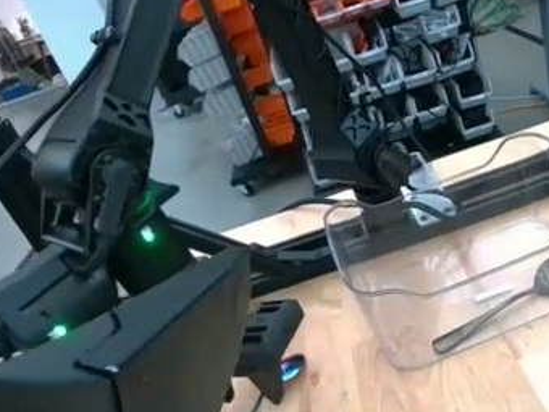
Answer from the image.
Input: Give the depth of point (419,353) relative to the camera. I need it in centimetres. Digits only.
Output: 48.1
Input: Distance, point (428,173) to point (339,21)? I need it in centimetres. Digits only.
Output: 150.9
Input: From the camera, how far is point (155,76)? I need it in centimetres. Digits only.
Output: 40.7
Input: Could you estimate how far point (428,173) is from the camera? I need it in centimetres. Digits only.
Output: 70.5
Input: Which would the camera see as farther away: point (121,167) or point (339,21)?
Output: point (339,21)
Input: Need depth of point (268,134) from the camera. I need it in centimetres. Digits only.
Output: 268.0
